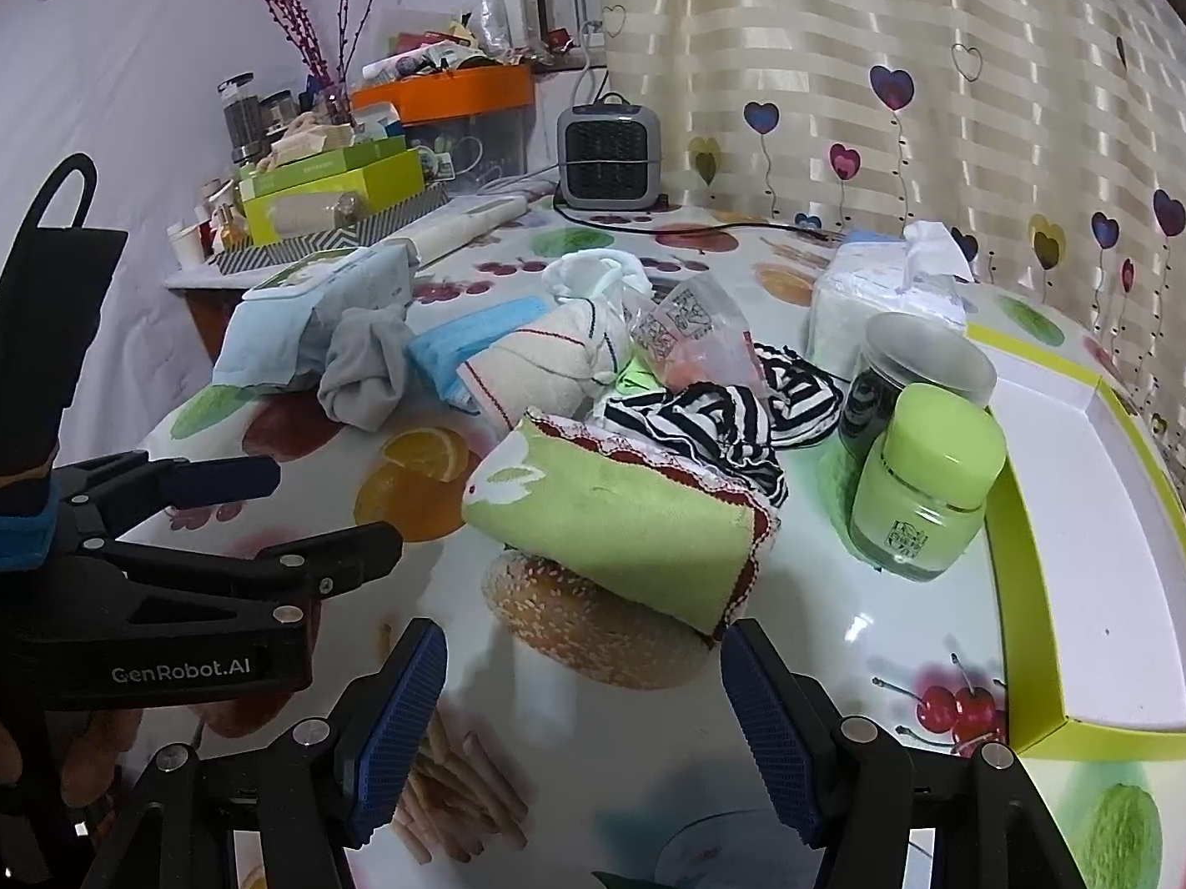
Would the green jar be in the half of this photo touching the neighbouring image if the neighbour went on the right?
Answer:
yes
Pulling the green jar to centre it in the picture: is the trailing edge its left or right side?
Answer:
right
